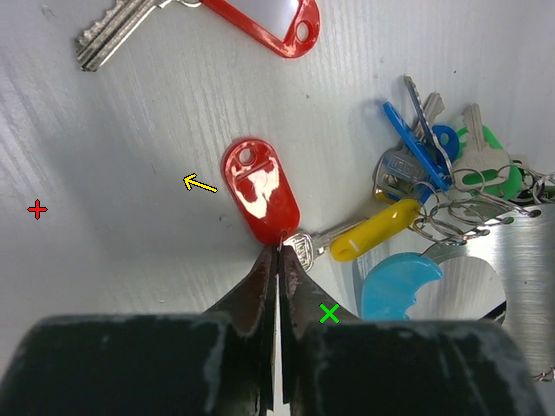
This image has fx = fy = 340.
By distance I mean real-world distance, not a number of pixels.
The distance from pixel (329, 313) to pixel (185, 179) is 7 cm.
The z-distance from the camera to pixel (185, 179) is 12 cm.
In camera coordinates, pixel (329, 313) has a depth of 8 cm.
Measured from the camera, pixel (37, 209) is 10 cm away.
